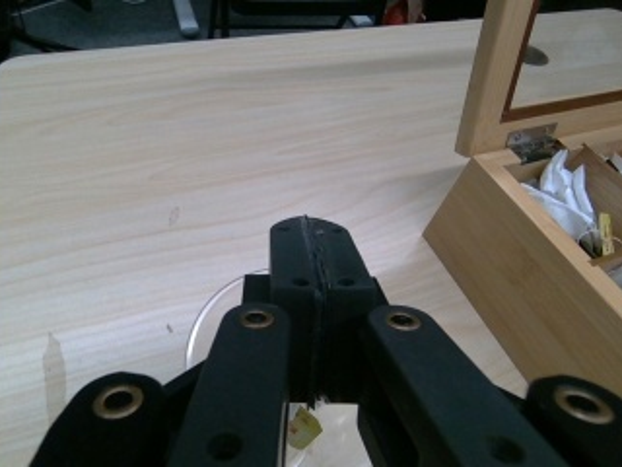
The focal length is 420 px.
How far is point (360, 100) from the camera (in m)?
0.396
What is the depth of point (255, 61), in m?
0.419
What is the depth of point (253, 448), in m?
0.047
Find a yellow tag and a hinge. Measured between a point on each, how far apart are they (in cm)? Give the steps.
Yellow tag: pixel (605, 230), depth ~ 23.5 cm
Hinge: pixel (531, 143), depth ~ 25.5 cm
Difference in the image plane ~ 6.1 cm
Depth difference = 25.5 - 23.5 = 2.0 cm
Total distance = sqrt(difference in the image plane**2 + depth difference**2) = sqrt(6.1**2 + 2.0**2) = 6.4 cm
